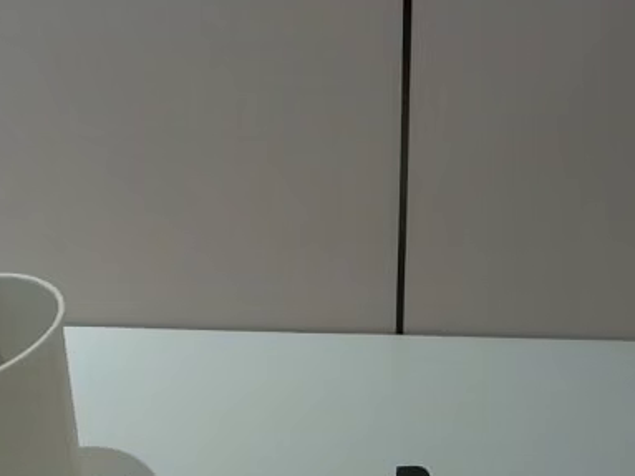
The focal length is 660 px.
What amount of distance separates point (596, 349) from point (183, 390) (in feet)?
0.82

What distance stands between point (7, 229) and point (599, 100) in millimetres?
355

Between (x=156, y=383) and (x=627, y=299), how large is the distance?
28.2 centimetres

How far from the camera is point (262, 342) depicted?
16.42 inches

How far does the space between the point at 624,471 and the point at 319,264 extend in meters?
0.20

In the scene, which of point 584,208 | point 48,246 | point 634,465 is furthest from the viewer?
point 48,246

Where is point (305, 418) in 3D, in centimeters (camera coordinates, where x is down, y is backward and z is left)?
(10.1, -35.7, 0.6)

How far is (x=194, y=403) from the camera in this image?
0.37 metres

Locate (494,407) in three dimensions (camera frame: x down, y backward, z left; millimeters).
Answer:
(95, -369, -99)

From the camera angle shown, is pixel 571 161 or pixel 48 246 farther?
pixel 48 246

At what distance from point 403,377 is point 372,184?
11.4cm

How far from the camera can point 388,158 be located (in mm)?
373

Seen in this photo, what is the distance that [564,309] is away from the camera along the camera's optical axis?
40.4cm

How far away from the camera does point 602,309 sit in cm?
40.2

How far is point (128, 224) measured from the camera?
0.40 m

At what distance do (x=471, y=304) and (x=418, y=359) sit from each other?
1.83 inches

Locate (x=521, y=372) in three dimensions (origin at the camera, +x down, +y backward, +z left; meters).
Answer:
(0.080, -0.392, -0.119)

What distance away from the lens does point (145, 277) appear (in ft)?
1.38

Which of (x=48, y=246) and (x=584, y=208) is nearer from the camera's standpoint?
(x=584, y=208)

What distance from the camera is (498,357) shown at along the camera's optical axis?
403mm

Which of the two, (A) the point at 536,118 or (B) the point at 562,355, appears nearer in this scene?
(A) the point at 536,118

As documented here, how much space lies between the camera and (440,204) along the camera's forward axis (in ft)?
1.25

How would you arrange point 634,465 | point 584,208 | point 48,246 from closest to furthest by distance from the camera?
point 634,465 < point 584,208 < point 48,246
